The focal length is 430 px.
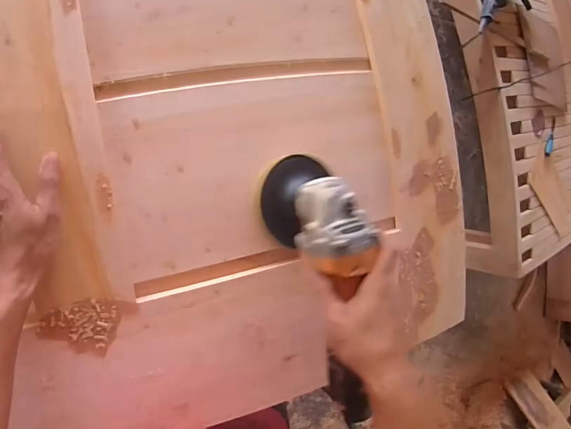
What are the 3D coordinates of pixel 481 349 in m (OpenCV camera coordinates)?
(1.120, 0.708, 2.127)

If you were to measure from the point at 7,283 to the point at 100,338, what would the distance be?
0.402ft

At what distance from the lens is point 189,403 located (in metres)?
0.452

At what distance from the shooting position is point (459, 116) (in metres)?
2.013

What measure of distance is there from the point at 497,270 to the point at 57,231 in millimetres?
1685

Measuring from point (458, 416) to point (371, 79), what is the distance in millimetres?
2056

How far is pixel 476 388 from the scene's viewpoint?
2.122 m

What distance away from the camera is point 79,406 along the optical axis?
15.72 inches

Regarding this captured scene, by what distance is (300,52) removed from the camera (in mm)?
503

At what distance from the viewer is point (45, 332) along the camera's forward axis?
0.380m

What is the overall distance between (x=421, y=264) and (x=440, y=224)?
0.216ft

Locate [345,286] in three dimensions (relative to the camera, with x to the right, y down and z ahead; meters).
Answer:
(0.061, 0.069, 0.420)

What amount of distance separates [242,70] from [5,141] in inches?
10.64

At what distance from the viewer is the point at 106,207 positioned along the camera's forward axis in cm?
39.9

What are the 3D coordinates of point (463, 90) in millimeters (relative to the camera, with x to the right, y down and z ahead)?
(920, -608, 1972)

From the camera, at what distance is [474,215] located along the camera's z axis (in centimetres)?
217.8

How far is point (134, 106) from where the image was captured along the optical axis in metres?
0.415
